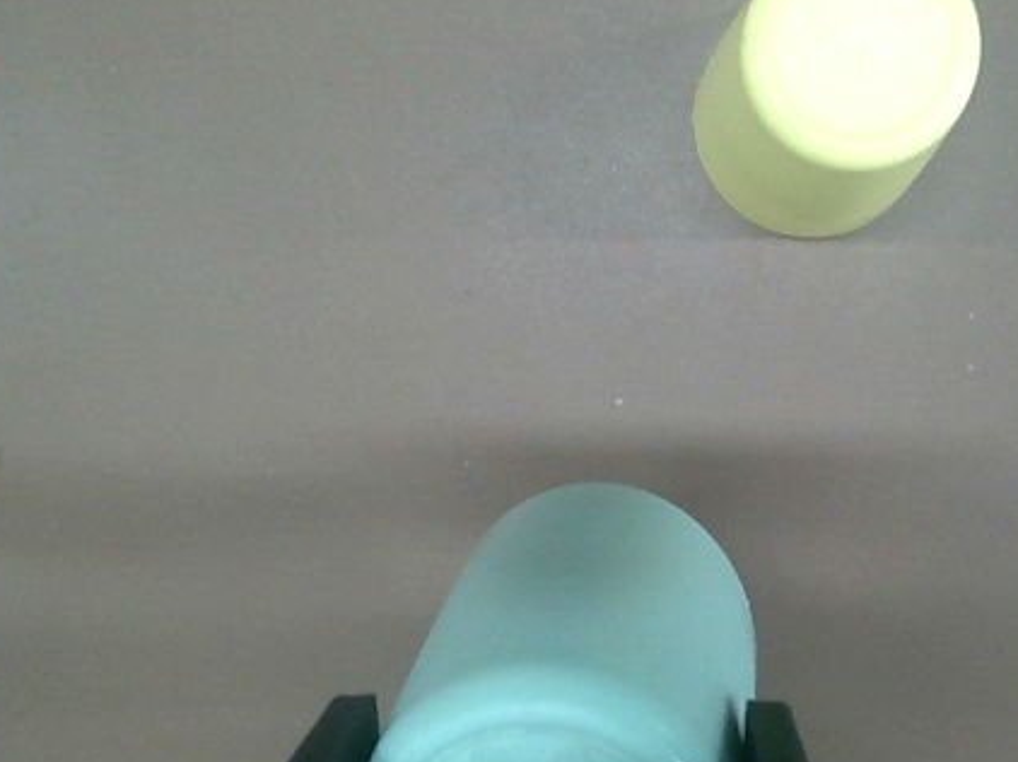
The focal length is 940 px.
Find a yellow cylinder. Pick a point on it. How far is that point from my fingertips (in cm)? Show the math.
Where the fingertips would meet: at (567, 746), depth: about 16.4 cm
Yellow cylinder: at (840, 78), depth: about 21.9 cm
Ahead = object depth - fingertip depth = 21.9 - 16.4 = 5.5 cm
Right of the fingertips: about 6.1 cm
Down from the fingertips: about -13.7 cm
Total distance = sqrt(ahead^2 + right^2 + down^2) = sqrt(5.5^2 + 6.1^2 + (-13.7)^2) = 16.0 cm
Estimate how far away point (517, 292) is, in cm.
31.1
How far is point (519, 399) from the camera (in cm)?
31.5
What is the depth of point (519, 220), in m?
0.309
